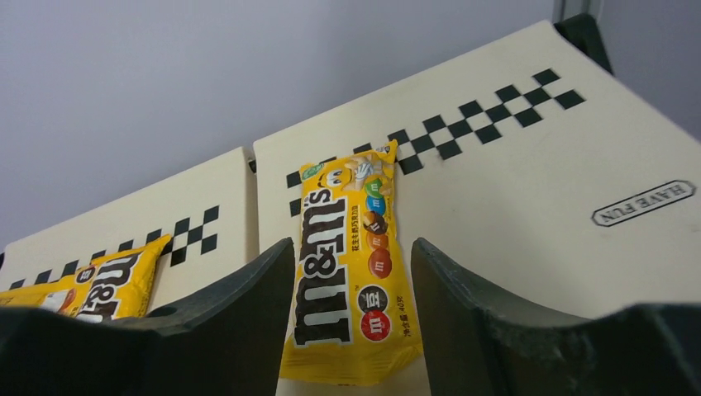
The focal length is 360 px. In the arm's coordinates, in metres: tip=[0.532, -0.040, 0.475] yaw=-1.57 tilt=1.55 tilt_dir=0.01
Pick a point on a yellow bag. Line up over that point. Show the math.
Yellow bag: at (351, 272)
Going straight down, the gripper lands at: (361, 261)
Offset right in the picture ≈ -0.005 m
Offset up in the picture ≈ -0.005 m
Picture right, in the arm's axes = (cos(yaw), sin(yaw)) = (cos(-1.57), sin(-1.57)) = (0.001, -1.000)
Picture up, in the arm's axes = (-sin(yaw), cos(yaw)) = (1.000, 0.001)
Move = offset right · picture right + offset up · picture up = -0.005 · (0.001, -1.000) + (-0.005) · (1.000, 0.001) = (-0.005, 0.005) m
New position = tip + move = (0.532, -0.040) + (-0.005, 0.005) = (0.527, -0.035) m
Length of the move = √((-0.005)² + 0.005²) = 0.007 m
Lined up to begin with (within 0.02 m)? 0.007 < 0.02, so yes
